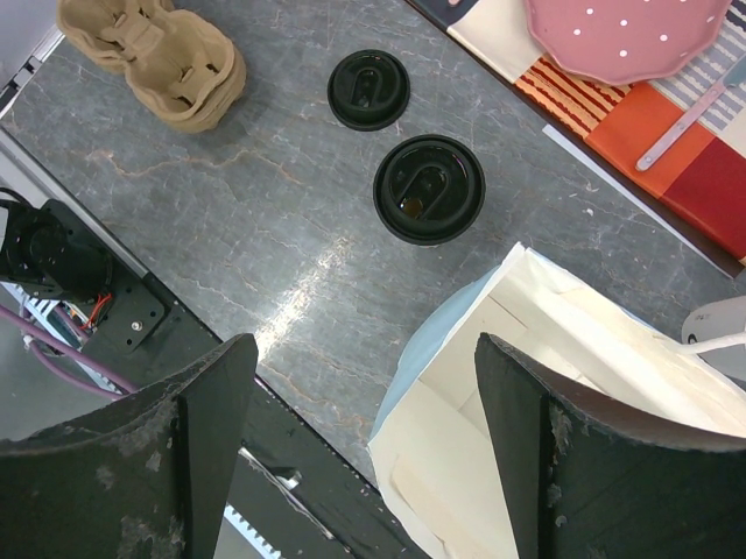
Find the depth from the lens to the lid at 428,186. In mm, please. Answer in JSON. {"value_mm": 355}
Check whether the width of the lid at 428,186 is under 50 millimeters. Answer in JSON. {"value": false}
